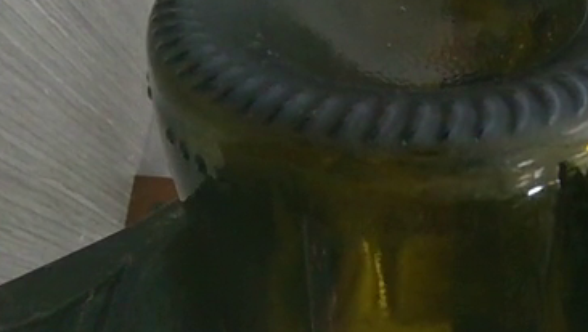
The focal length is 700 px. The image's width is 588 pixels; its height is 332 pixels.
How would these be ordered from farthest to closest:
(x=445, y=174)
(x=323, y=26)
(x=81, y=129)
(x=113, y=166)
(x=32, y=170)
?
(x=113, y=166) → (x=81, y=129) → (x=32, y=170) → (x=323, y=26) → (x=445, y=174)

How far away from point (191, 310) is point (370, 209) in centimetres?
6.2

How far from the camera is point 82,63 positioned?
294mm

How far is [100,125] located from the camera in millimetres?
312

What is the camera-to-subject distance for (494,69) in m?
0.09

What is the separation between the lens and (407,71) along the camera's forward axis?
0.292ft

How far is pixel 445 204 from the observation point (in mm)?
73

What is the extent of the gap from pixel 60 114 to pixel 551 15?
229 mm

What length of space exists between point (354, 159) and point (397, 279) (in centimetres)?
1.6

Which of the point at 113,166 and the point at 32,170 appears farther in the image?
the point at 113,166

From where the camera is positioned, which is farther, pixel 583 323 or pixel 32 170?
pixel 32 170

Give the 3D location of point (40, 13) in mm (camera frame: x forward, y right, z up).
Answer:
(266, -88, 55)

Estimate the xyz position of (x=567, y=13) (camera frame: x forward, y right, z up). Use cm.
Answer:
(8.9, 3.7, 2.1)

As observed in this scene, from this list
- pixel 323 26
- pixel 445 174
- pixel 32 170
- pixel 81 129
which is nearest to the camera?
pixel 445 174

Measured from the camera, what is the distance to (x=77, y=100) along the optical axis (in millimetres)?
294

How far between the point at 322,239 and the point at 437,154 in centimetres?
1.7

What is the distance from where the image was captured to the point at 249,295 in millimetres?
95

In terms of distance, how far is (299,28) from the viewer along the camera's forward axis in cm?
9.5

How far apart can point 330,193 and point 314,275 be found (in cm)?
1.3

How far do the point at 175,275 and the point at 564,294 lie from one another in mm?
64

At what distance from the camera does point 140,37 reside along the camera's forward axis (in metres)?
0.34

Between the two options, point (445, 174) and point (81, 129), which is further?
point (81, 129)

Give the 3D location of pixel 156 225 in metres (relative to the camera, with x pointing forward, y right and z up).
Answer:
(0.123, -0.022, -0.010)
